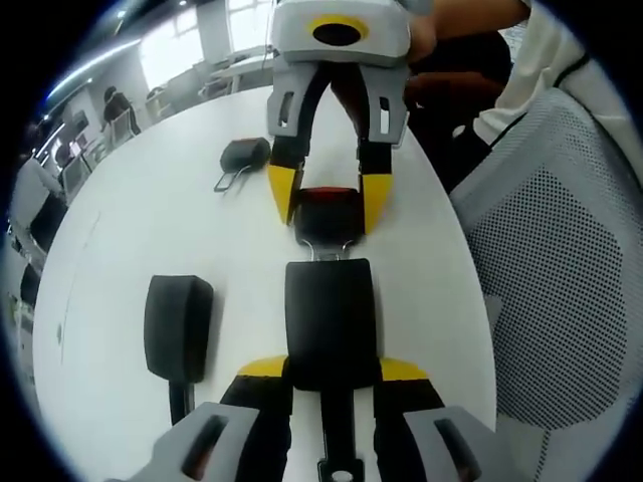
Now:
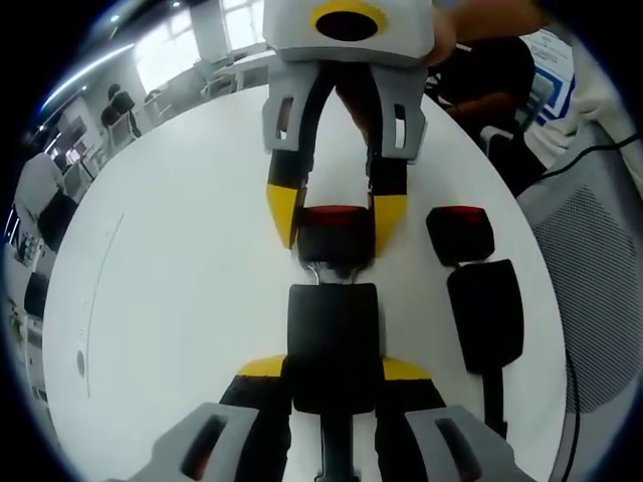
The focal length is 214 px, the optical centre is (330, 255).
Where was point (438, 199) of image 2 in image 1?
hidden
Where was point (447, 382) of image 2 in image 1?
hidden
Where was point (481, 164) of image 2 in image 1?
[411, 156]
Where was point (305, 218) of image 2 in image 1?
moved
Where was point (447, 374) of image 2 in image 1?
hidden
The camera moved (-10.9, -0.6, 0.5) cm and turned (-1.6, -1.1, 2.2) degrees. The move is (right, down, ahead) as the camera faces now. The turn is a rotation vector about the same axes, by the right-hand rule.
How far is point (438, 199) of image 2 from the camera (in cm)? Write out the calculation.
Match in image 1: hidden, so can't triangulate
Depth by eye ≈ 18.6 cm
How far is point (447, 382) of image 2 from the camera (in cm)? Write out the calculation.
Match in image 1: hidden, so can't triangulate
Depth by eye ≈ 11.1 cm
